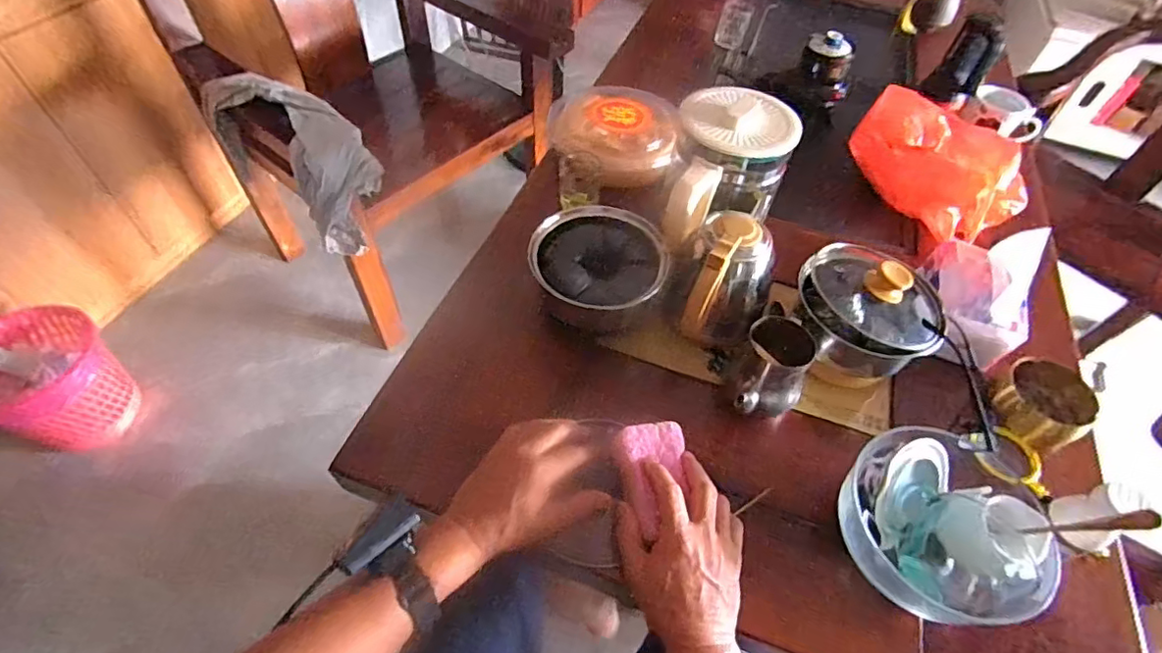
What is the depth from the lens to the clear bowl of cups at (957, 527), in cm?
52.3
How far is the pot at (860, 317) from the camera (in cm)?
64.5
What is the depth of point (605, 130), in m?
0.820
